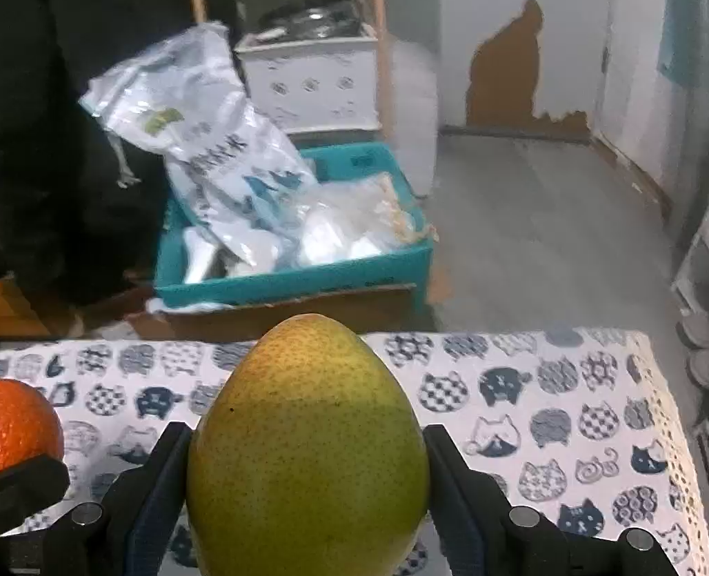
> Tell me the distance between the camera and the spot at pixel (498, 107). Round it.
148 cm
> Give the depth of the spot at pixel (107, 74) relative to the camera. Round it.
41 cm
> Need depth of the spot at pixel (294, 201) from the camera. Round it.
53 cm
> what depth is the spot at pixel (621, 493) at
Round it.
27 cm
